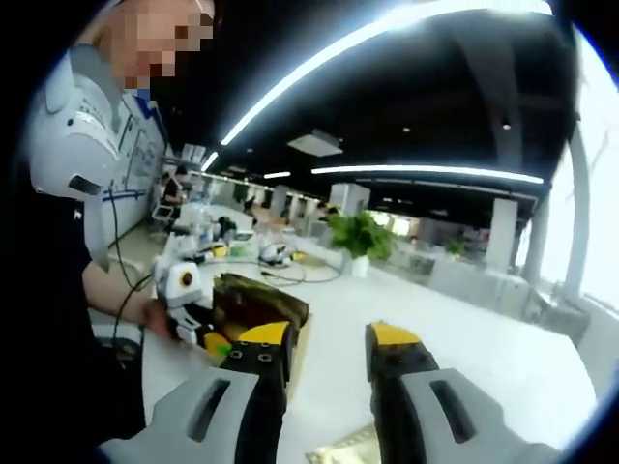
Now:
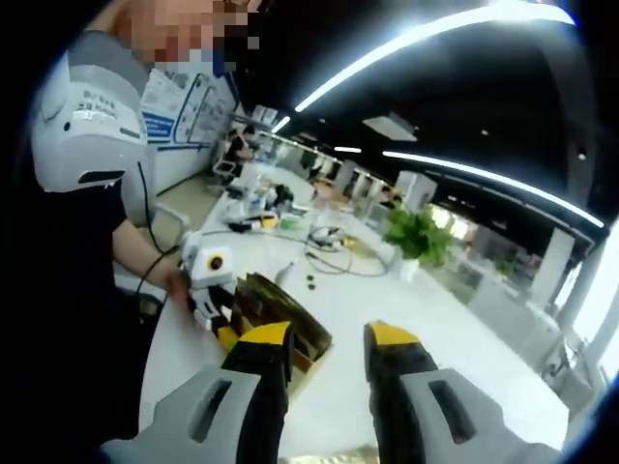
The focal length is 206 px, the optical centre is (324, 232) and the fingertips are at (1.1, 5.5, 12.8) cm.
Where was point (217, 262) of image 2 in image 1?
[188, 278]
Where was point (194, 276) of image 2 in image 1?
[170, 296]
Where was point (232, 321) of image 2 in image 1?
[216, 328]
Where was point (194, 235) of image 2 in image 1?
[162, 258]
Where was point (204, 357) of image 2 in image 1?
[194, 370]
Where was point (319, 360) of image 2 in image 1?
[302, 340]
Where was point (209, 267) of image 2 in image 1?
[181, 284]
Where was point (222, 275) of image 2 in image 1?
[195, 292]
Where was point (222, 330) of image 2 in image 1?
[209, 335]
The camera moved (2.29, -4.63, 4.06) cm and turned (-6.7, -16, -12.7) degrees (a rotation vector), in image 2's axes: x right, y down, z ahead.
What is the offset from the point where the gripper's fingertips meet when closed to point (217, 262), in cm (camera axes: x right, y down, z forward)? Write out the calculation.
In image 1: (188, 278)
Lens distortion: too large to triangulate
Depth ≈ 27.1 cm
Right of the camera ≈ -15.8 cm
Down from the camera ≈ 4.4 cm
Offset = (right, down, depth) - fingertips = (-15.8, 4.4, 27.1) - (1.1, 5.5, 12.8) = (-16.9, -1.1, 14.3) cm
Is that point where the fingertips would close? no
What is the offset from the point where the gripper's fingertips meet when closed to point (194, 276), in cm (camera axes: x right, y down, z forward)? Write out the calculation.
In image 1: (170, 296)
Lens distortion: too large to triangulate
Depth ≈ 24.9 cm
Right of the camera ≈ -18.7 cm
Down from the camera ≈ 6.4 cm
Offset = (right, down, depth) - fingertips = (-18.7, 6.4, 24.9) - (1.1, 5.5, 12.8) = (-19.8, 0.9, 12.1) cm
Is that point where the fingertips would close? no
